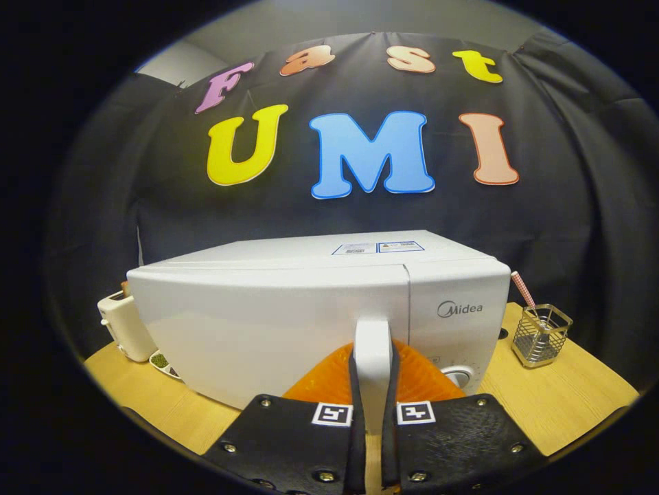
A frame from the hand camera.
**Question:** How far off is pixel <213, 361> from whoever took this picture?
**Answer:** 7 inches.

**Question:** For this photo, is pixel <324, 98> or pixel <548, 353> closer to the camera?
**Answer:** Pixel <548, 353>.

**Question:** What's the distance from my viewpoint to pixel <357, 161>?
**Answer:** 23 inches.

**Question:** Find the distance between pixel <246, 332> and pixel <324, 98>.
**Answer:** 30 inches.

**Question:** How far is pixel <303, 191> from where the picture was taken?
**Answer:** 25 inches.

